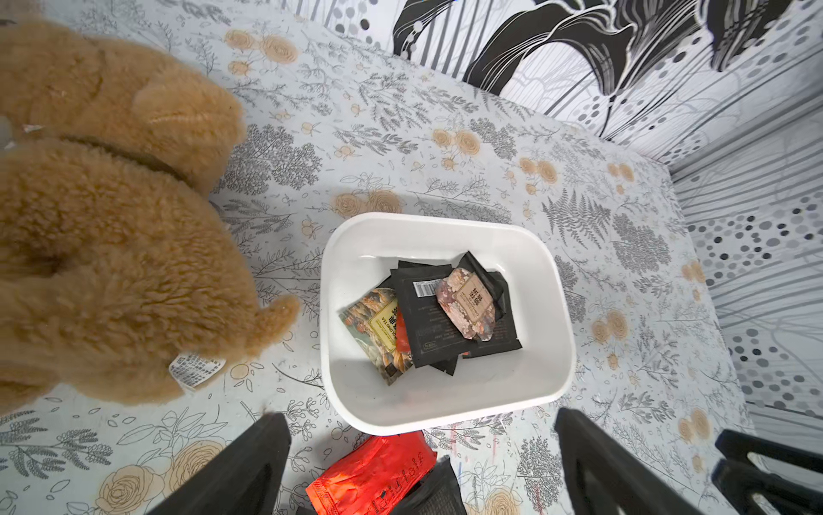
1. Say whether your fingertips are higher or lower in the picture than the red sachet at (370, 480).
higher
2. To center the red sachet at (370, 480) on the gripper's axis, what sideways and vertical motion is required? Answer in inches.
left 1.4 inches, down 6.0 inches
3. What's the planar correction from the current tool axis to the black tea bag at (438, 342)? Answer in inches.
right 0.9 inches, down 4.1 inches
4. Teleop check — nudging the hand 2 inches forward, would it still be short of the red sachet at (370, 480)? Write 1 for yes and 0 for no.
1
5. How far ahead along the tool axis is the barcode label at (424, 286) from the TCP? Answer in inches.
7.4 inches
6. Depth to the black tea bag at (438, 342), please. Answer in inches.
11.0 inches
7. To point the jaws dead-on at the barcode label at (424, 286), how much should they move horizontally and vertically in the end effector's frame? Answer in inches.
right 0.4 inches, down 2.7 inches
